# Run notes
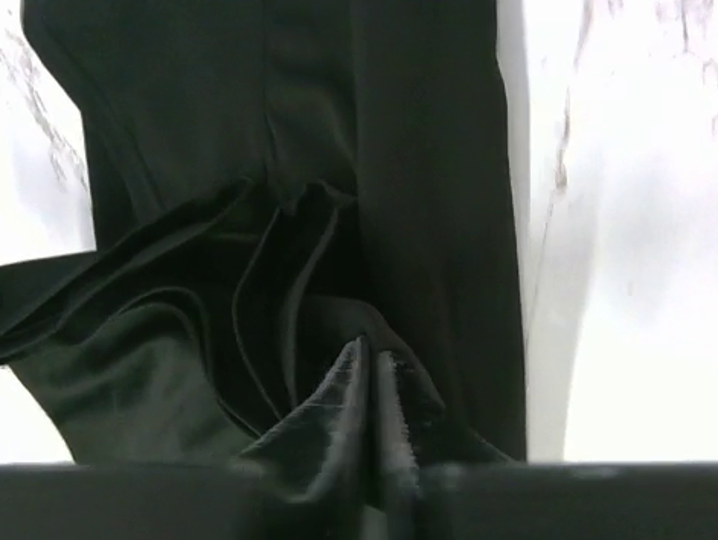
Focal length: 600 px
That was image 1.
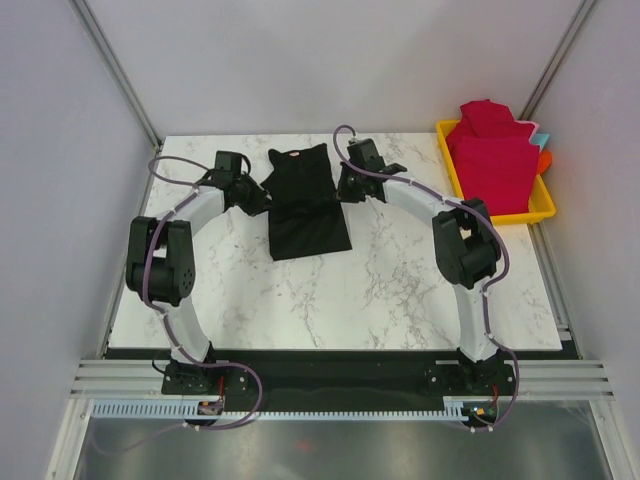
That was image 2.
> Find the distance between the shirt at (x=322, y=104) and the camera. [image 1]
20.7 cm
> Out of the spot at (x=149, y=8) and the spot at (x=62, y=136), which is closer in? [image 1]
The spot at (x=149, y=8)
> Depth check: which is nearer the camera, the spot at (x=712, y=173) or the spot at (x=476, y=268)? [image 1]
The spot at (x=712, y=173)
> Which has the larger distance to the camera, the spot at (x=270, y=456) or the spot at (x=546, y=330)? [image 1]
The spot at (x=546, y=330)
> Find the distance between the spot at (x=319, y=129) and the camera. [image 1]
21.0 cm
